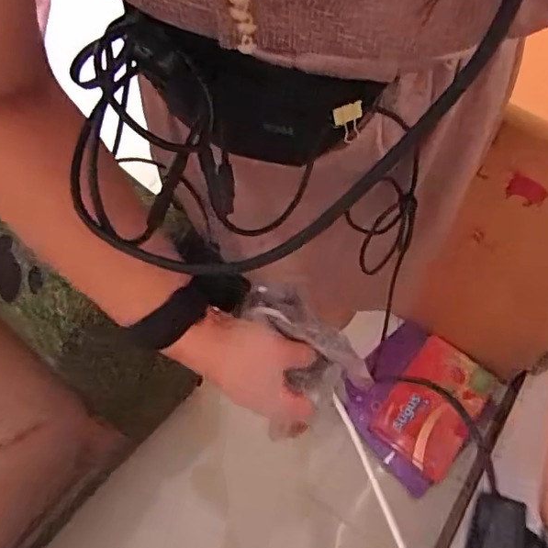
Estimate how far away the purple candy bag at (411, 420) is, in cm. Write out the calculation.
Edges: (472, 359), (382, 465)
Real size ~ 30.0 cm
Size in pixels = sqrt((472 - 382)**2 + (465 - 359)**2) = 139 px
Focal length ~ 530 px
Depth = focal length * real size / size in pixels = 530 * 30.0 / 139 = 114.4 cm
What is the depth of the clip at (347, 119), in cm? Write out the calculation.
Edges: (347, 103), (347, 143)
Real size ~ 3.2 cm
Size in pixels = 143 - 103 = 40 px
Depth = focal length * real size / size in pixels = 530 * 3.2 / 40 = 42.4 cm
